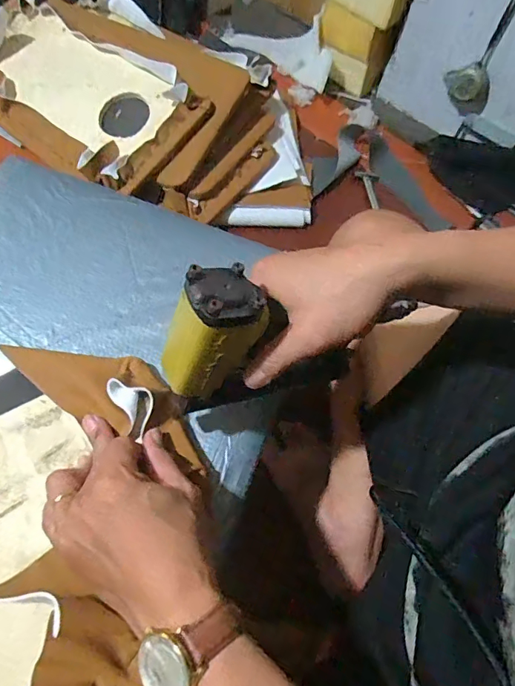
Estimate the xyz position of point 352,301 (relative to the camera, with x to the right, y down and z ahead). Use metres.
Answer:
(0.062, -0.027, 0.303)

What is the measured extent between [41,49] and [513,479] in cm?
97.3

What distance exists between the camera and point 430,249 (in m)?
0.31

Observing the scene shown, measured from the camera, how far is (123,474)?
304 millimetres

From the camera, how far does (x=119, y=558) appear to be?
289 mm

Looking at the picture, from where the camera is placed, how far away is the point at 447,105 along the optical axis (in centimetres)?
95.0

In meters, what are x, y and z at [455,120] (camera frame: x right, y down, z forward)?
(0.410, -0.462, 0.953)

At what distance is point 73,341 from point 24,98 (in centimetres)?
61.1

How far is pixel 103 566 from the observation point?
29.1cm

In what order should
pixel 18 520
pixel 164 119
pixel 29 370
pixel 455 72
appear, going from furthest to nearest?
pixel 455 72, pixel 164 119, pixel 29 370, pixel 18 520

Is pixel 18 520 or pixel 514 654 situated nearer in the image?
pixel 514 654

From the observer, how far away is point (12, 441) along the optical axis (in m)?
0.38

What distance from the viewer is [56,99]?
78.3 cm

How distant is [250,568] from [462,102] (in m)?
0.94

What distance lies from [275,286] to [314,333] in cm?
4.5

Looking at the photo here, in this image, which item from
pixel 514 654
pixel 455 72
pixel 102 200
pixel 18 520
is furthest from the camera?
pixel 455 72

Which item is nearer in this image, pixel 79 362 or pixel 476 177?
pixel 79 362

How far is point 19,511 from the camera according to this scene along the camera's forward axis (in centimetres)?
35.7

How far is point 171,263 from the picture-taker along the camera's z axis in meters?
0.48

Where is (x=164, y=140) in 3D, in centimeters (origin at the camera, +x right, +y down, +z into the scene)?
(-15.2, -33.0, 73.1)

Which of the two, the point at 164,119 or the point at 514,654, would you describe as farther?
the point at 164,119

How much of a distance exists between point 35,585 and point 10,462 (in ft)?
0.33

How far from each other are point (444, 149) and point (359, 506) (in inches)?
32.03
